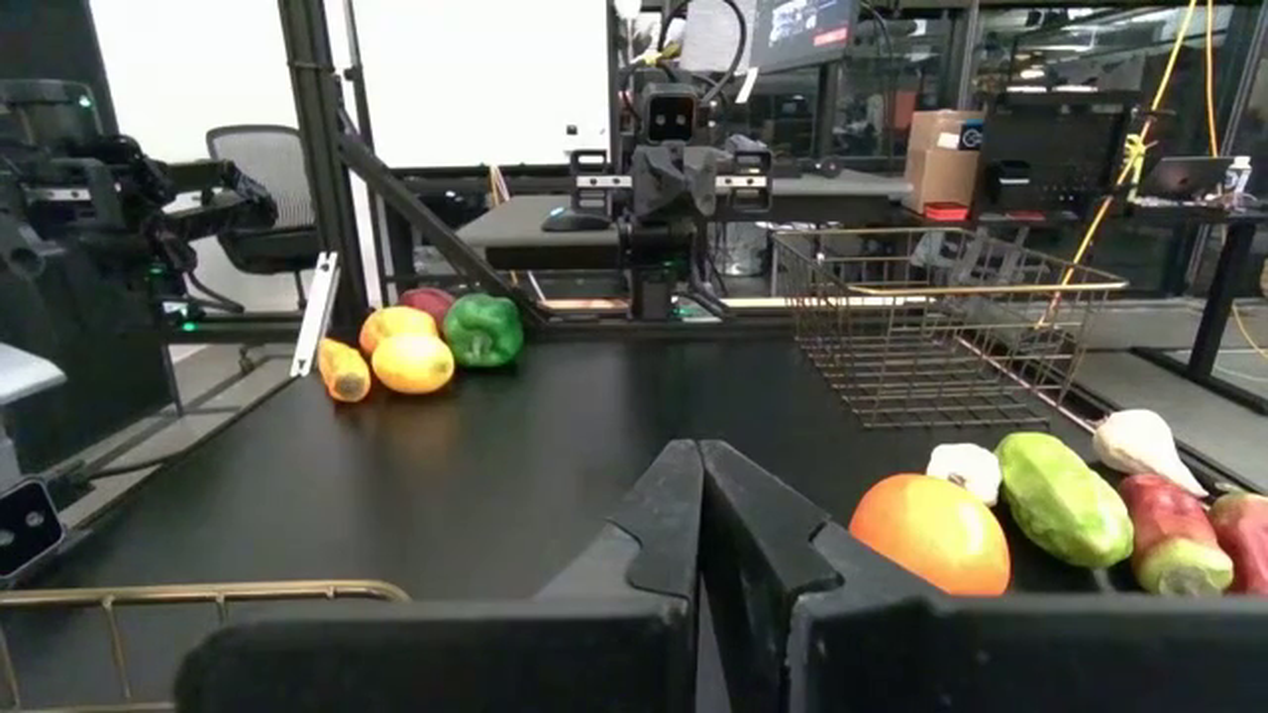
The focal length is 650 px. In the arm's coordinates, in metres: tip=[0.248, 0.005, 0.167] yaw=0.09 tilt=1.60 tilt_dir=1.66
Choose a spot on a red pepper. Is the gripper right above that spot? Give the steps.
Red pepper: pixel (1231, 513)
Going straight down, the gripper lands: below the image
Error right in the image: about 0.312 m
Error up in the image: about 0.206 m
Image right, in the arm's axes = (cos(yaw), sin(yaw)) = (cos(0.09), sin(0.09)) = (0.996, 0.090)
Image up, in the arm's axes = (-sin(yaw), cos(yaw)) = (-0.090, 0.996)
Move = error right * image right + error up * image up = 0.312 * (0.996, 0.090) + 0.206 * (-0.090, 0.996) = (0.292, 0.233) m
Goal = tip + move = (0.248, 0.005) + (0.292, 0.233) = (0.540, 0.238) m
Distance to move = sqrt(0.292^2 + 0.233^2) = 0.374 m
Lined up (within 0.02 m)? 0.374 >= 0.02, so no
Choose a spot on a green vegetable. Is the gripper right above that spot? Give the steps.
Green vegetable: pixel (1066, 506)
Going straight down, the gripper lands: below the image
Error right in the image: about 0.222 m
Error up in the image: about 0.208 m
Image right, in the arm's axes = (cos(yaw), sin(yaw)) = (cos(0.09), sin(0.09)) = (0.996, 0.090)
Image up, in the arm's axes = (-sin(yaw), cos(yaw)) = (-0.090, 0.996)
Move = error right * image right + error up * image up = 0.222 * (0.996, 0.090) + 0.208 * (-0.090, 0.996) = (0.202, 0.227) m
Goal = tip + move = (0.248, 0.005) + (0.202, 0.227) = (0.450, 0.232) m
Distance to move = sqrt(0.202^2 + 0.227^2) = 0.304 m
Lined up (within 0.02 m)? 0.304 >= 0.02, so no
